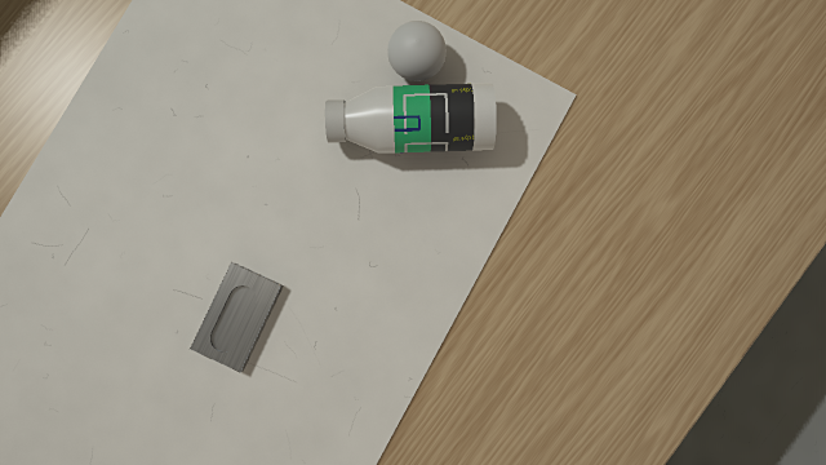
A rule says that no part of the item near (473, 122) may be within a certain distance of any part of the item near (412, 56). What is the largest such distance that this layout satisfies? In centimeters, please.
0.6

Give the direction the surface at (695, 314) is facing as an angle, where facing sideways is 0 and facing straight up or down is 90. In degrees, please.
90

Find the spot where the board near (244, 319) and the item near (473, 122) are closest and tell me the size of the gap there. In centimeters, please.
10.7

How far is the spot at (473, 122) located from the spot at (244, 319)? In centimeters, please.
21.5

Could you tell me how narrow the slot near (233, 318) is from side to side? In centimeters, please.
2.0

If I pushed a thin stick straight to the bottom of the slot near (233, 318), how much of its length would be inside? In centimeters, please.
0.4

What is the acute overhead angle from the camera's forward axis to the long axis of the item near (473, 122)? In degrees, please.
84

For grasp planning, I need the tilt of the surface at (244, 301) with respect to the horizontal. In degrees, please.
0

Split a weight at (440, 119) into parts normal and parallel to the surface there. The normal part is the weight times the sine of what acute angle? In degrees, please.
74

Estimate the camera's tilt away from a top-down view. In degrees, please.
5

